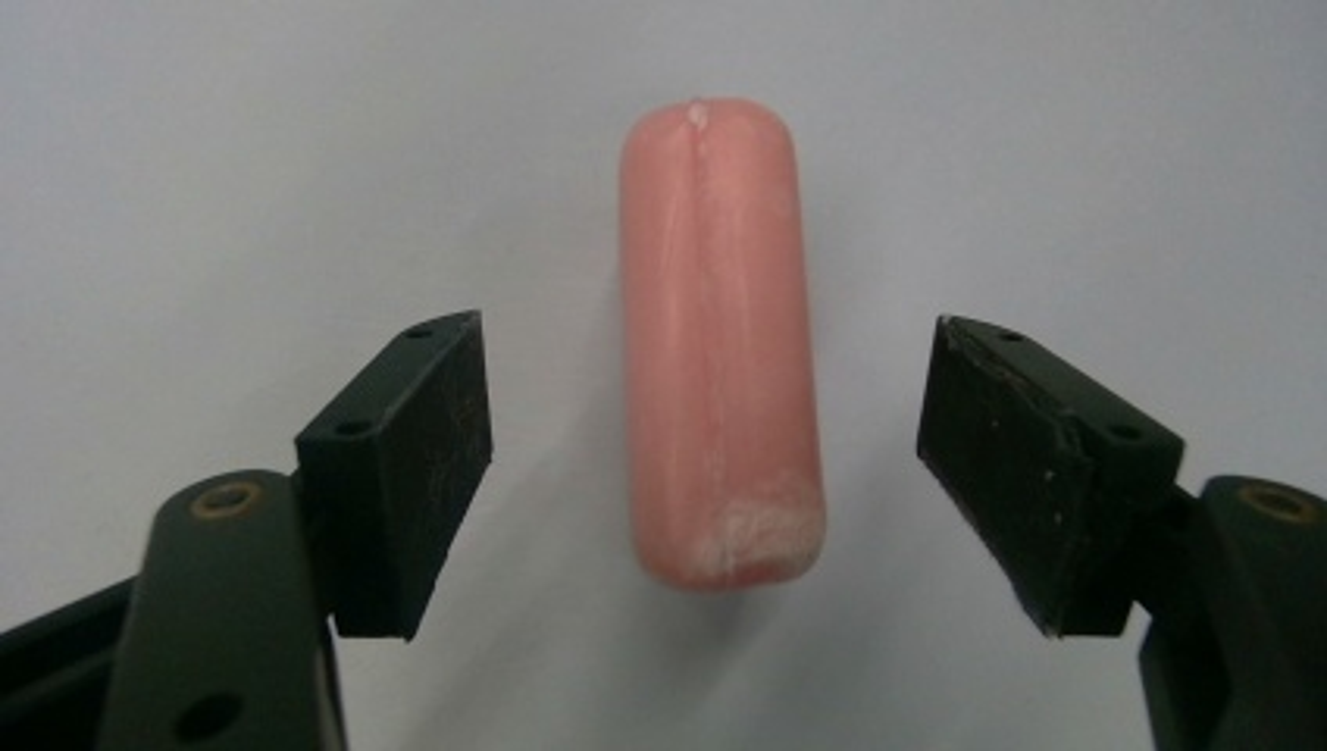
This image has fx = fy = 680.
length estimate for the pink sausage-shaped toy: 7.5 cm
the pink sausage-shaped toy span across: 2.8 cm
